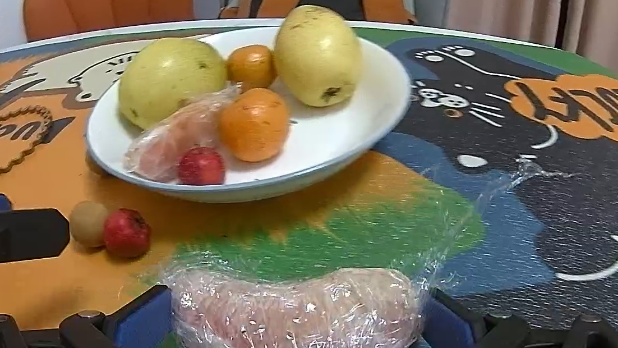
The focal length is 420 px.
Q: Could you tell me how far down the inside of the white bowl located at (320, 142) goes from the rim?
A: 34 mm
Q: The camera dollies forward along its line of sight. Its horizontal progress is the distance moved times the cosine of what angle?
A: 39 deg
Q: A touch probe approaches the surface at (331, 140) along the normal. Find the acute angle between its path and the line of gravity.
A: 8 deg
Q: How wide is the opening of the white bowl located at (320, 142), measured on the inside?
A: 189 mm
